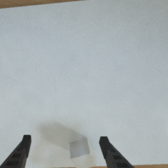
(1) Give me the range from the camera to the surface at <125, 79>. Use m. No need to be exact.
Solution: 0.20
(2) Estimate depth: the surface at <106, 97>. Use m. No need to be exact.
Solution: 0.21
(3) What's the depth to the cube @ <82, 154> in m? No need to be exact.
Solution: 0.21
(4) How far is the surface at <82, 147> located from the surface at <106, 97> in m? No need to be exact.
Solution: 0.09
